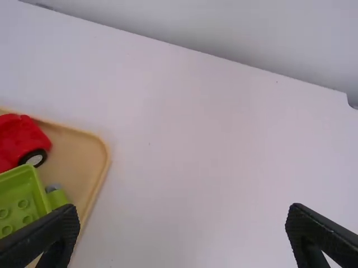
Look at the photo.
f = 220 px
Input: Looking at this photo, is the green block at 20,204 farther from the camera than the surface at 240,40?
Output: No
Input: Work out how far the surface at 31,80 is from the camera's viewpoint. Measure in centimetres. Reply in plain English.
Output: The z-distance from the camera to the surface at 31,80 is 29 centimetres.
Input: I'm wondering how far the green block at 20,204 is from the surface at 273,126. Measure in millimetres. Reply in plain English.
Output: A string stretched from the surface at 273,126 to the green block at 20,204 would measure 314 millimetres.
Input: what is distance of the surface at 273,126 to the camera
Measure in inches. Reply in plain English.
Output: The surface at 273,126 appears at a camera distance of 12 inches.
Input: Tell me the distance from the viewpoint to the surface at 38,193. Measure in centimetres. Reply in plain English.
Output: The range from the camera to the surface at 38,193 is 19 centimetres.
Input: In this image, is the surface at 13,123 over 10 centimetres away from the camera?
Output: Yes
